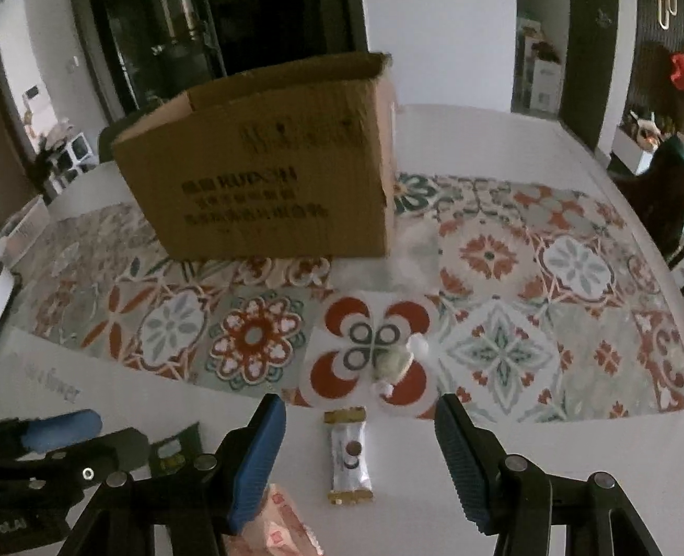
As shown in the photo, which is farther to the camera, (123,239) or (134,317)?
(123,239)

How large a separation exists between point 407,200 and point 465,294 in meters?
0.137

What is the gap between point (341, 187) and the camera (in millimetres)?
223

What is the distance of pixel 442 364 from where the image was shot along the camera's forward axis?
0.200m

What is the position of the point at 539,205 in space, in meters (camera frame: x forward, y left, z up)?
(0.306, -0.218, 0.087)

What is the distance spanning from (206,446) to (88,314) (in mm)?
253

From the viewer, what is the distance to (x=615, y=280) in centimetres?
22.1

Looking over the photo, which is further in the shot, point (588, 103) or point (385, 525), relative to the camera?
point (588, 103)

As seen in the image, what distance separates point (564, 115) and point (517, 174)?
3.245 meters

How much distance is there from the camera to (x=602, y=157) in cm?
180.7

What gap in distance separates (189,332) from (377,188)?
0.191 m

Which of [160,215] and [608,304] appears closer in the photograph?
[608,304]

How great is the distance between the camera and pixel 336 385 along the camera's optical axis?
201 millimetres

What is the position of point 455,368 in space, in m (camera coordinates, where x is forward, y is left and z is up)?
(0.197, -0.075, -0.058)

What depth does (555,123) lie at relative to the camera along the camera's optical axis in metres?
0.486

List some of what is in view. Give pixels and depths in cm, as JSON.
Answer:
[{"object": "small pale wrapped sweet", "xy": [395, 363], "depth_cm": 19.5}, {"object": "small white bar", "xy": [350, 458], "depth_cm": 16.0}, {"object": "flower mat", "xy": [502, 345], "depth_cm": 20.2}, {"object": "pink-orange crinkled pouch", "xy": [280, 544], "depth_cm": 11.2}, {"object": "white tabletop", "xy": [616, 451], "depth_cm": 12.9}, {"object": "open brown cardboard box", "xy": [272, 173], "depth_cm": 22.1}]

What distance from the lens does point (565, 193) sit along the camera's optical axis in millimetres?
319

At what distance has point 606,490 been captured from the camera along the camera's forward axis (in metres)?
0.047
